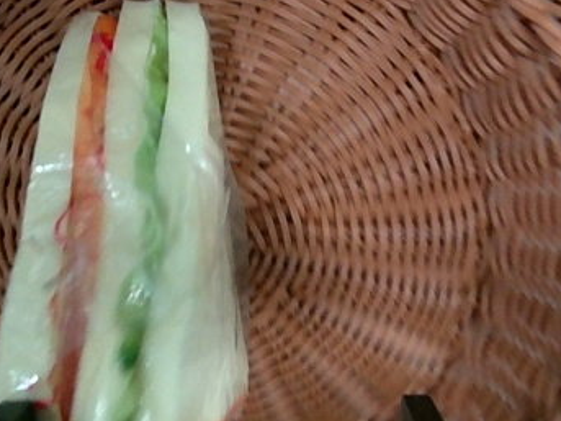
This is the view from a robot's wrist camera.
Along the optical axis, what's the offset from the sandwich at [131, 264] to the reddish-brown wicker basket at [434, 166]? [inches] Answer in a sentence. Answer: With the sandwich at [131, 264] set to zero depth, the reddish-brown wicker basket at [434, 166] sits at 2.8 inches.
